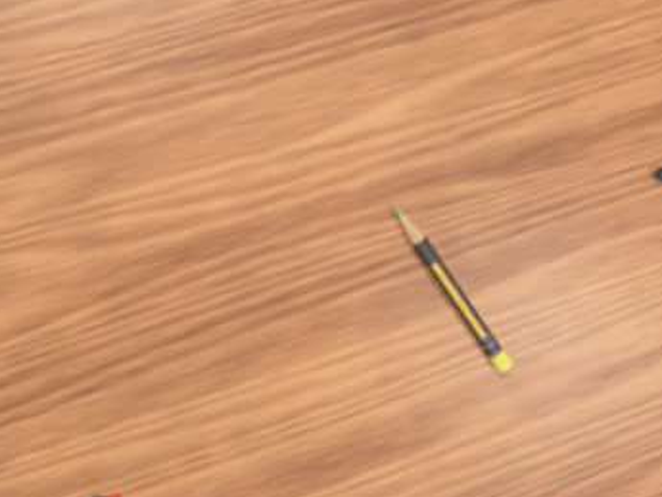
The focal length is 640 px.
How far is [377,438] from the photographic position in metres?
0.325

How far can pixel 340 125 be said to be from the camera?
0.997 ft

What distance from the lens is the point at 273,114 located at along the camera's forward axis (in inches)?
11.78

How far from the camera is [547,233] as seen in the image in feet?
1.063

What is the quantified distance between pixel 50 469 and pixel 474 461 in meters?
0.209

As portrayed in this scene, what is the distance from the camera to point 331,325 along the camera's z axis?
315 mm

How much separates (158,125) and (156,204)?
3.6 cm

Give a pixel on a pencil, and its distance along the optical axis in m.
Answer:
(455, 296), 0.313 m

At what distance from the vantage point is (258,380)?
31.4cm

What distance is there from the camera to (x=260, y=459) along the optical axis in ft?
1.046

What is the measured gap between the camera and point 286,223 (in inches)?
12.06

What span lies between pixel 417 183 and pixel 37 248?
18.0cm

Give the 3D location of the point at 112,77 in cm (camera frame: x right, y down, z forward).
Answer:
(-9.9, -7.7, 28.8)

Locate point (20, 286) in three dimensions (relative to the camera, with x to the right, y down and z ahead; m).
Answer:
(-0.143, 0.018, 0.294)
